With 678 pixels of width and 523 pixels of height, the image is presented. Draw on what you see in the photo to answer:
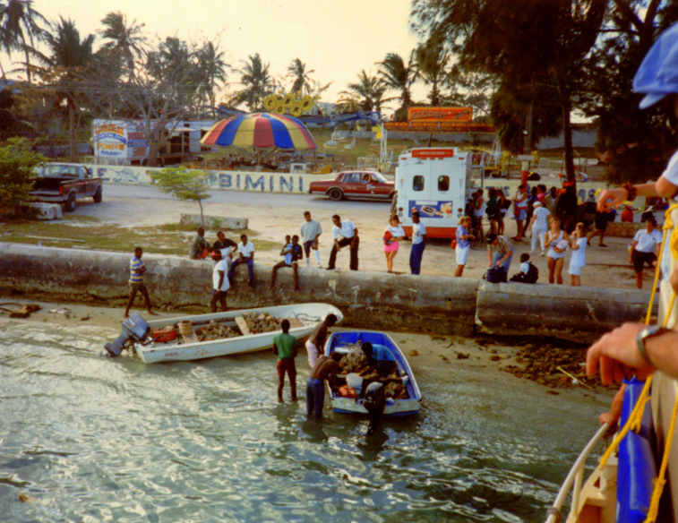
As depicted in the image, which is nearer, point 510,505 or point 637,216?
point 510,505

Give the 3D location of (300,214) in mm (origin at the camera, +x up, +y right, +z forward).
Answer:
(2102, -1721, 23547)

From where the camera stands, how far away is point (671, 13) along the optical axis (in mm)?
13656

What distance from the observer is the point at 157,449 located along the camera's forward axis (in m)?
8.31

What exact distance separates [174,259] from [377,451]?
857 centimetres

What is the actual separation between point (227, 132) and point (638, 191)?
30055 mm

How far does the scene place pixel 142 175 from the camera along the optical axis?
34125 mm

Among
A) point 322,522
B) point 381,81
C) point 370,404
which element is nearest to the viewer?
point 322,522

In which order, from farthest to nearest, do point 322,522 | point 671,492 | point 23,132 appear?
point 23,132 → point 322,522 → point 671,492

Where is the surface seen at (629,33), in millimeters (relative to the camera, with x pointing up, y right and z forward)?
(6659, 8478, 15391)

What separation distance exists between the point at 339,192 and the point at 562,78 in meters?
13.4

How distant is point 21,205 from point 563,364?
67.5 ft

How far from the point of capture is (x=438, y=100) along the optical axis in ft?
197

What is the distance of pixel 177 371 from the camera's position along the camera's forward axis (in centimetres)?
1078

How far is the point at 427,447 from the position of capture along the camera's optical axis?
27.8ft

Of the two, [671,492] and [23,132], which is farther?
[23,132]

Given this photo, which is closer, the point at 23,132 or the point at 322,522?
the point at 322,522

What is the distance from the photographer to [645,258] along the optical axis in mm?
12531

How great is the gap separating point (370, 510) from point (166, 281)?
371 inches

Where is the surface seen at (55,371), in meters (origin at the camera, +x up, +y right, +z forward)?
(-2.24, -5.79, 10.77)

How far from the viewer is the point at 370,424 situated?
8773 mm

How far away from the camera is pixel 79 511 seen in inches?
275

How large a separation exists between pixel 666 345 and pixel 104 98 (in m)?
46.6
